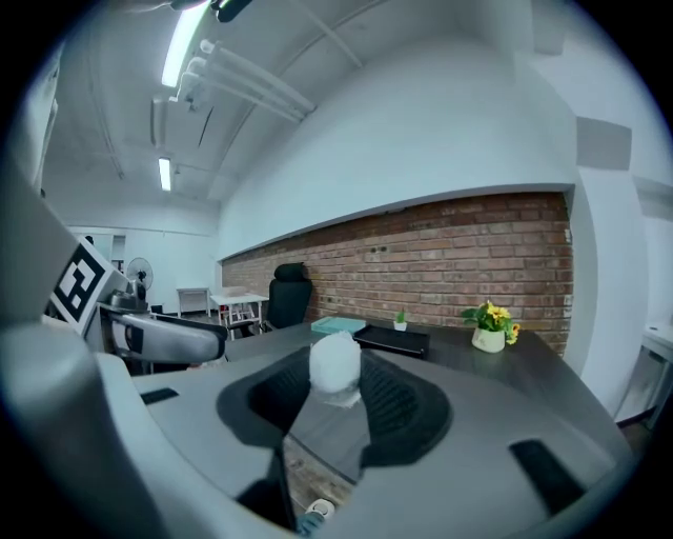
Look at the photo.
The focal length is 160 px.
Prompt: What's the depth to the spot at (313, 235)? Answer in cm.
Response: 138.2 cm

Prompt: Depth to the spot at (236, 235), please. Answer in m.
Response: 2.487 m

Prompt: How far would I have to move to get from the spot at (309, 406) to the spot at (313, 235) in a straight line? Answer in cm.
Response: 126.2 cm

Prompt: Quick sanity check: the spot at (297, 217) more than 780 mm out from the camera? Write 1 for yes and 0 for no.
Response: 1

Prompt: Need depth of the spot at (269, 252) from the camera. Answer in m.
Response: 1.906 m

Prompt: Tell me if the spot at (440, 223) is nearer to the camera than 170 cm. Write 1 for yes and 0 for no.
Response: 1

